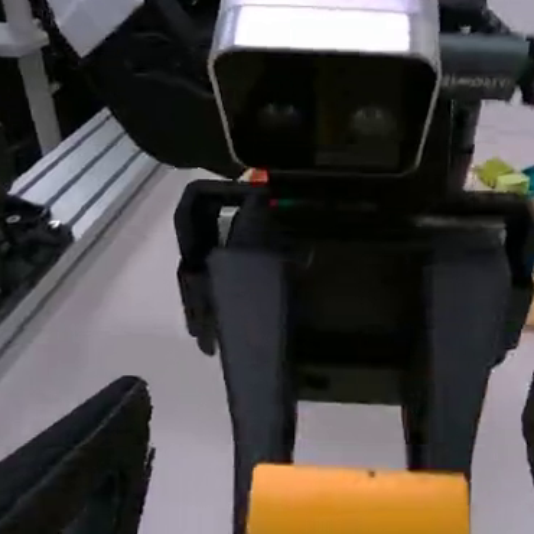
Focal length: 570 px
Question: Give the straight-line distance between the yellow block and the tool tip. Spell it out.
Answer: two centimetres

